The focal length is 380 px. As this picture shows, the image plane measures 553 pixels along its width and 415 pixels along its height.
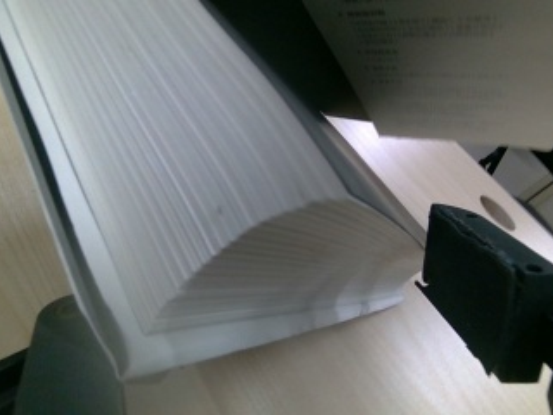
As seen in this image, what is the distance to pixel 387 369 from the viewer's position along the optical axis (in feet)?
0.628

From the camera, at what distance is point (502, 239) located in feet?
0.280

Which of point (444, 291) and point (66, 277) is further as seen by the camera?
point (66, 277)

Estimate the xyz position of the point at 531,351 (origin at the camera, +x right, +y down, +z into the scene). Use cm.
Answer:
(5.2, 2.9, 7.5)

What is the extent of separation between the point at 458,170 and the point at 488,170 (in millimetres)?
844

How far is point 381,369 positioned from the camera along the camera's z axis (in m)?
0.189

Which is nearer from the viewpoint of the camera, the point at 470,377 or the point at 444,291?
the point at 444,291

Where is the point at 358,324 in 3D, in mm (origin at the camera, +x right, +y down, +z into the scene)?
(44, 63, 201)

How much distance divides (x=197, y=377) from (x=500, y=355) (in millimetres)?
107

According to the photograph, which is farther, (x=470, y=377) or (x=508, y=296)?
(x=470, y=377)

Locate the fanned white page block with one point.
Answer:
(201,199)

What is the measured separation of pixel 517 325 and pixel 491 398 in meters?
0.182

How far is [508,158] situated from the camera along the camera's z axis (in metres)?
1.297

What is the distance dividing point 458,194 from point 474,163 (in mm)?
125

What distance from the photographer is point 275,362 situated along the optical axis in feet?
0.536

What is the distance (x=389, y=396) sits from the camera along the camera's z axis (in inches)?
7.11

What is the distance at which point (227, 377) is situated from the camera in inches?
5.86

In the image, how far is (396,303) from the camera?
0.224 meters
